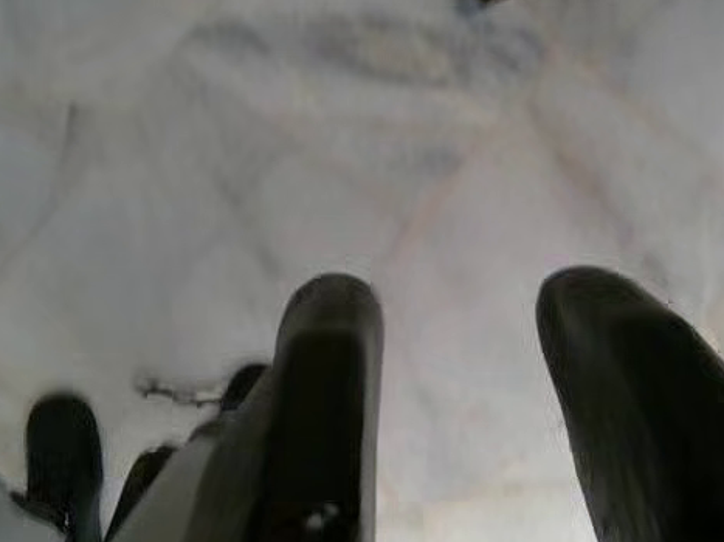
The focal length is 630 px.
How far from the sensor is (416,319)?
2.141 ft

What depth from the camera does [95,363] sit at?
64.5cm

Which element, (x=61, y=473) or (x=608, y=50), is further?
(x=608, y=50)

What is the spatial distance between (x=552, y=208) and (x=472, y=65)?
17.6cm

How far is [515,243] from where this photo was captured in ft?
2.165

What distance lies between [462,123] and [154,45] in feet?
1.114

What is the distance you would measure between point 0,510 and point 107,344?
9.77 inches

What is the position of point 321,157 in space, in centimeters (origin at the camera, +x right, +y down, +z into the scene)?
(-4.3, -11.9, 66.3)

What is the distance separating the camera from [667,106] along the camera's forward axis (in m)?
0.675

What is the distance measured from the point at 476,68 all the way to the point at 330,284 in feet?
2.070

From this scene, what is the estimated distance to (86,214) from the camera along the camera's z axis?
0.656m

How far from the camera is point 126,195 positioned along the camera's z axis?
658mm

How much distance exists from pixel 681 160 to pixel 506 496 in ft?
1.326

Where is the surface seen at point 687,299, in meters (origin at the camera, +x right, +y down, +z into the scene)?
(0.347, 0.031, 0.661)

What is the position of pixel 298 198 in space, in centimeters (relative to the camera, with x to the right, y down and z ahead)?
(-6.7, -7.5, 66.0)

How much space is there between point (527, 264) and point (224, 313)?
0.321 meters

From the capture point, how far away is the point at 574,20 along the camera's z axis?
2.226ft

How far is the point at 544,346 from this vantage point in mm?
100

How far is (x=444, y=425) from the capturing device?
645mm
